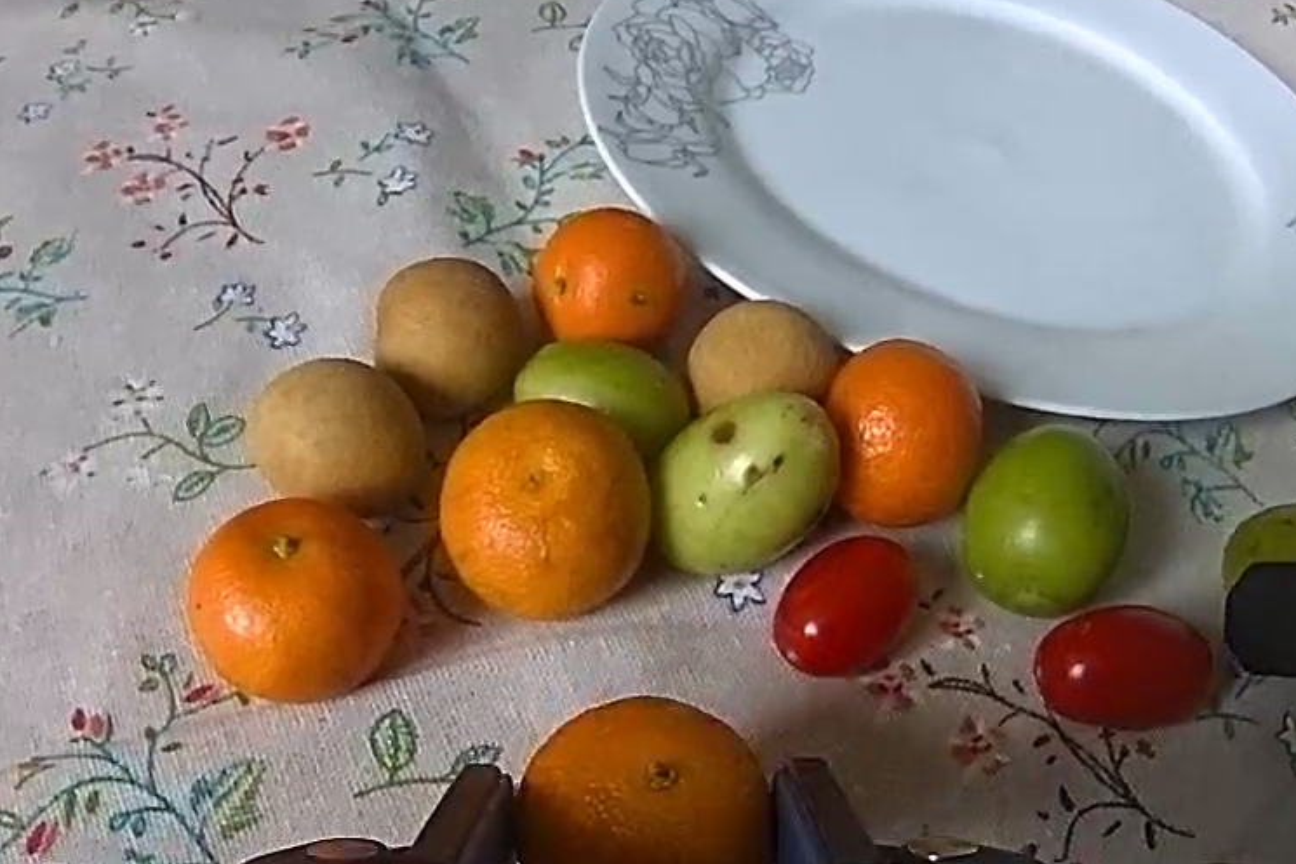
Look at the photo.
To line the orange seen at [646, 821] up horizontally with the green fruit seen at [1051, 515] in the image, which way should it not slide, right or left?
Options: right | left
left

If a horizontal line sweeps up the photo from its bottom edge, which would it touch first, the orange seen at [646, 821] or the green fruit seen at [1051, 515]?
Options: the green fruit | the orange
the orange

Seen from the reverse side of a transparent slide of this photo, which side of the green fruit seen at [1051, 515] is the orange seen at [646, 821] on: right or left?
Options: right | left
right

